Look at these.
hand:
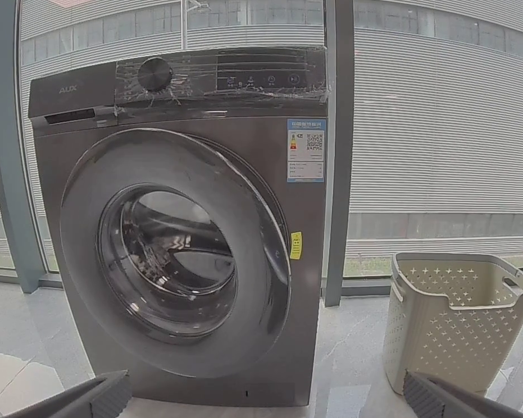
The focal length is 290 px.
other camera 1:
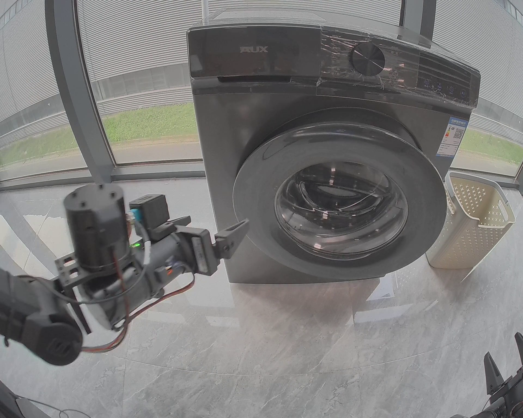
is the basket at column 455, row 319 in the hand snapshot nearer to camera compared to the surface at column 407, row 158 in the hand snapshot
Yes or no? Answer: yes
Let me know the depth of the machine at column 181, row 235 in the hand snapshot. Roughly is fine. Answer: 59 centimeters
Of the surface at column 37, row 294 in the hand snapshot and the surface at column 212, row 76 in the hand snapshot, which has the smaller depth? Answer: the surface at column 212, row 76 in the hand snapshot
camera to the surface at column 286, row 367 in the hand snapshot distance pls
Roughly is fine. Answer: 61 centimeters
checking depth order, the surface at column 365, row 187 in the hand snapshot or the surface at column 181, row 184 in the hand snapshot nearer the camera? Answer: the surface at column 181, row 184 in the hand snapshot
